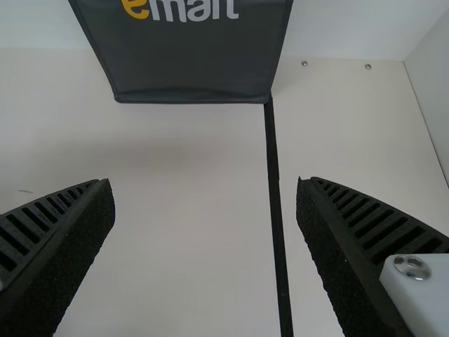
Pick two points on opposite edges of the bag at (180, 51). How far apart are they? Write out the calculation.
Real span ≈ 28.9 cm
Endpoints: (95, 51), (280, 51)
Span in the image = 280 − 95 = 185 px
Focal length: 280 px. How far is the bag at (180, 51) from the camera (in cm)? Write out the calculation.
Distance from the camera = focal length × real span ÷ span in the image = 280 × 28.9 ÷ 185 = 43.7 cm
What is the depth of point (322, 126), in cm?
52.4
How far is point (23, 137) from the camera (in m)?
0.48
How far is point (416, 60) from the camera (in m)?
0.57
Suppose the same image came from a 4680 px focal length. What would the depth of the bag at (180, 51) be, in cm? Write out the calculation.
Distance from the camera = focal length × real span ÷ span in the image = 4680 × 28.9 ÷ 185 = 731.1 cm
